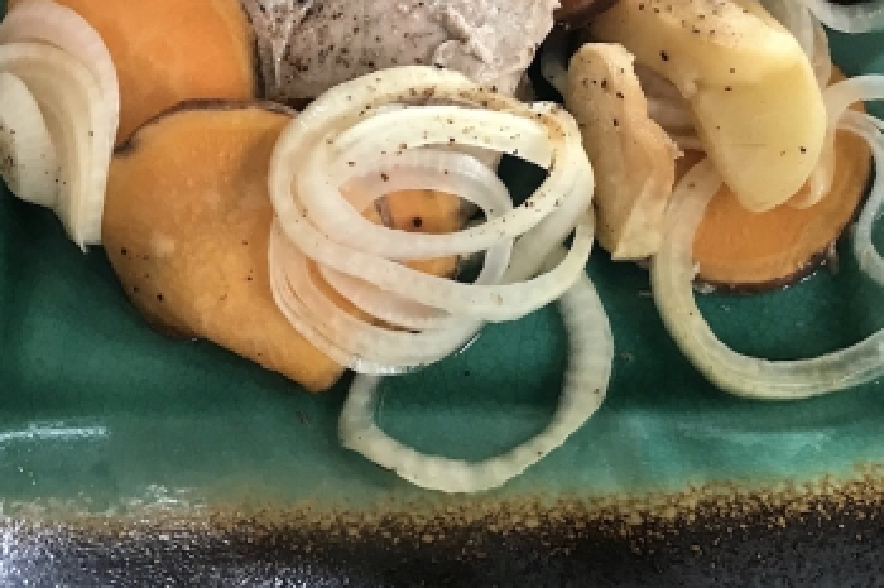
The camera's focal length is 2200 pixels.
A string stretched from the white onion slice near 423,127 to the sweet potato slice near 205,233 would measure 42 mm.
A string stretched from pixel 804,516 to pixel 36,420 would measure 131 mm.
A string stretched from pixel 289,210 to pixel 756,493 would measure 93 mm.
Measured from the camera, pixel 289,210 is 378 mm away.
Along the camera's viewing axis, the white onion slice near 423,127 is 387 mm out.
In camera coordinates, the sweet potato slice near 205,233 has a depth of 384 mm.
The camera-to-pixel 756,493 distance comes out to 371 mm.
